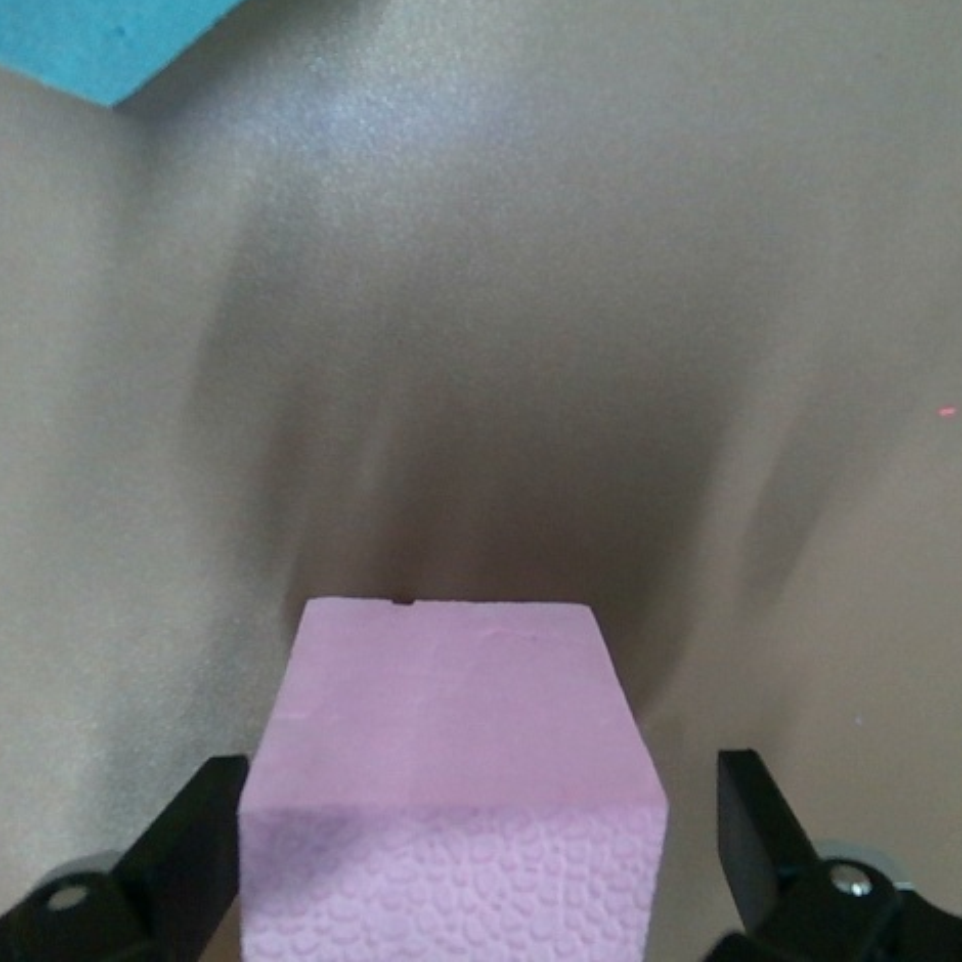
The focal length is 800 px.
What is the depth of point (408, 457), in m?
0.157
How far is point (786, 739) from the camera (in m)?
0.190
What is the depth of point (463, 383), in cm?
15.5
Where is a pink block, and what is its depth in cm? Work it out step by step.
Position in the image: (455, 799)
Edges: (250, 779), (656, 779)
Span in pixels = 656 - 250 = 406 px
Real span ≈ 5.8 cm
Depth = focal length * real span / span in pixels = 800 * 5.8 / 406 = 11.4 cm
